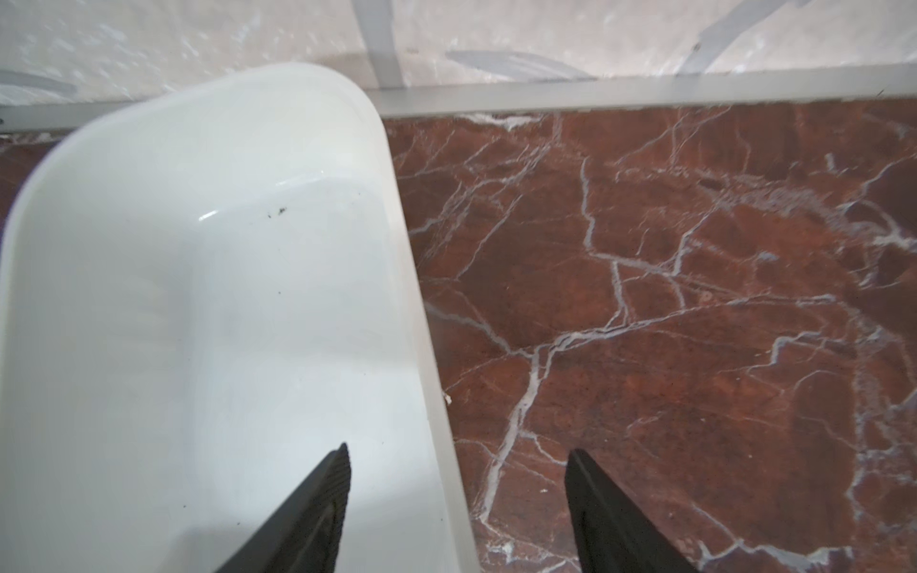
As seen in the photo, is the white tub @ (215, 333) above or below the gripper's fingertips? Above.
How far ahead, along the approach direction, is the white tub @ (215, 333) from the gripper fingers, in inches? Approximately 3.6 inches.
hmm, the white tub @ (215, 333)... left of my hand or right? Left.
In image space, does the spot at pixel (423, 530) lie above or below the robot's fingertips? Below.
